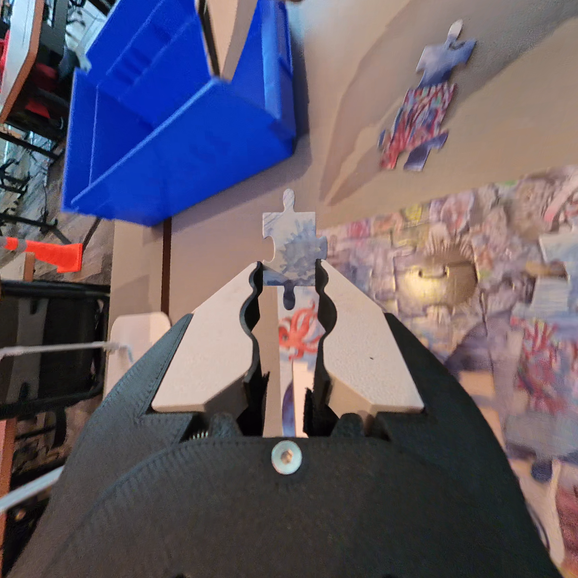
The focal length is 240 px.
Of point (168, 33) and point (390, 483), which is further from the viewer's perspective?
point (168, 33)

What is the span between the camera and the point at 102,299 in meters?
1.156

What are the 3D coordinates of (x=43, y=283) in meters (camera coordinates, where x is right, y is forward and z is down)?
(-1.100, 1.087, -0.025)

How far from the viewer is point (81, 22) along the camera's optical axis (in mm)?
3398

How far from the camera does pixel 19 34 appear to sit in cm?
144.9

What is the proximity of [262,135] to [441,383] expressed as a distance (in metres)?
0.220

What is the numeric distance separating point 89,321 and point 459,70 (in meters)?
1.438

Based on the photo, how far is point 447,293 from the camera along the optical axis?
16.1cm

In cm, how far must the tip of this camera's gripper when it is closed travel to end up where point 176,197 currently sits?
21.8

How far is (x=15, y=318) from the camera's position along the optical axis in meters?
0.933

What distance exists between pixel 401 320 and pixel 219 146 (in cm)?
20.8

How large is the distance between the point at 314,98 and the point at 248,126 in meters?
0.092

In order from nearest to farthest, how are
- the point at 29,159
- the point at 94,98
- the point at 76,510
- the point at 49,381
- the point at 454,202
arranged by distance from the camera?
the point at 76,510 < the point at 454,202 < the point at 94,98 < the point at 49,381 < the point at 29,159

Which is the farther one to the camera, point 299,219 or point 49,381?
point 49,381

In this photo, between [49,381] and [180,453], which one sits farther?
[49,381]

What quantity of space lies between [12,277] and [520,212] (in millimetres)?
1812

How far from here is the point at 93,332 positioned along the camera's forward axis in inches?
44.33

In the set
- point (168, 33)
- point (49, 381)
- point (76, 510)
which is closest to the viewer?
point (76, 510)

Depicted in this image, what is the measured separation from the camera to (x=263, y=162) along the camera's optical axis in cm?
24.5

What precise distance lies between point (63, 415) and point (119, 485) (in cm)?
337.1

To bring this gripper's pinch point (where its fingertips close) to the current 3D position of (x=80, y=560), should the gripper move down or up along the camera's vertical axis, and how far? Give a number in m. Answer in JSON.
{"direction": "down", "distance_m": 0.058}

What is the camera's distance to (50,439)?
2.344m

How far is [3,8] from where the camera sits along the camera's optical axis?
2.965 metres

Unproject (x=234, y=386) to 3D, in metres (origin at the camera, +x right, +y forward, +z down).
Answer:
(-0.015, 0.067, 0.027)

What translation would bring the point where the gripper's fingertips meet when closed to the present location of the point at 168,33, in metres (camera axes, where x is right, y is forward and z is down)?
(-0.145, 0.140, -0.292)

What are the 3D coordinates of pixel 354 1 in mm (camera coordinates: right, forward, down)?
(61, 226, -267)

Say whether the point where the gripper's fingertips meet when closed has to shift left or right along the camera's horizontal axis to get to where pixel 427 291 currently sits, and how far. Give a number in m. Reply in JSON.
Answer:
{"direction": "right", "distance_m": 0.095}
